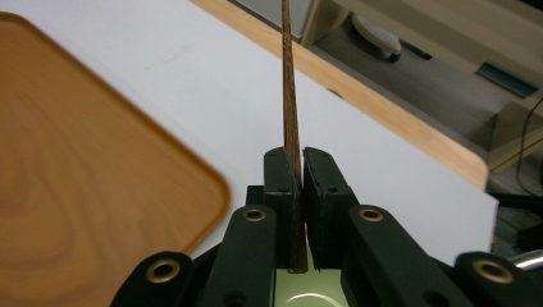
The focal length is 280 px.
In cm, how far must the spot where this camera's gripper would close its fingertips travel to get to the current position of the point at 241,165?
18.3

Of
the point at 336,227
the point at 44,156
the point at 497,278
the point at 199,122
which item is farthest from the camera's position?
the point at 199,122

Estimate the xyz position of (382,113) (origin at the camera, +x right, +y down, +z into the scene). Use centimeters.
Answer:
(17.5, -6.4, 43.2)

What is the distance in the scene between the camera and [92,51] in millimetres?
343

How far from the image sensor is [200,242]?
0.224 metres

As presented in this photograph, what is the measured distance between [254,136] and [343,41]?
1.668 m

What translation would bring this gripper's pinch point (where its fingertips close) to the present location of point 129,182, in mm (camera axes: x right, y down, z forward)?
(-135, 17, 137)

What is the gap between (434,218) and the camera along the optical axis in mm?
306

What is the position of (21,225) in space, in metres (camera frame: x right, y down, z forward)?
(-0.189, 0.054, 0.209)

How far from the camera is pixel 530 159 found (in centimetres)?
139.7

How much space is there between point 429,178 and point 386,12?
113.9cm

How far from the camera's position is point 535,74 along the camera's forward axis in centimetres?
102.1

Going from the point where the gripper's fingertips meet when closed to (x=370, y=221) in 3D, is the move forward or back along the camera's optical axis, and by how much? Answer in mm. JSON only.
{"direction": "back", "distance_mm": 45}

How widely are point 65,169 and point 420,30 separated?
1356 mm

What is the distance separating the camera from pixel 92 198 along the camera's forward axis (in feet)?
0.764

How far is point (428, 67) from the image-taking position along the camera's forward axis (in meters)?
1.807

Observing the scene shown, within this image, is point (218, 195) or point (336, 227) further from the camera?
point (218, 195)

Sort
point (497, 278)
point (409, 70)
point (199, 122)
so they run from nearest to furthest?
point (497, 278), point (199, 122), point (409, 70)

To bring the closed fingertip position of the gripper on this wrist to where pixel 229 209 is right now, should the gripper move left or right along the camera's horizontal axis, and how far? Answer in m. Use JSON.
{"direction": "left", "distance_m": 0.045}

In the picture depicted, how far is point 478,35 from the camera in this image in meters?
1.058

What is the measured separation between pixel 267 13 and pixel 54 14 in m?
1.333

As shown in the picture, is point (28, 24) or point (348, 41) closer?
point (28, 24)

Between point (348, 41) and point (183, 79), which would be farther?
point (348, 41)

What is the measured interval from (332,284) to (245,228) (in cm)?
17.7

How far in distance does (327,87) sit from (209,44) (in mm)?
191

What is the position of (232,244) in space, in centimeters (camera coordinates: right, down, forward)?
(-0.8, 2.0, 6.0)

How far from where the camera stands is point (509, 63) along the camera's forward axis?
1052 mm
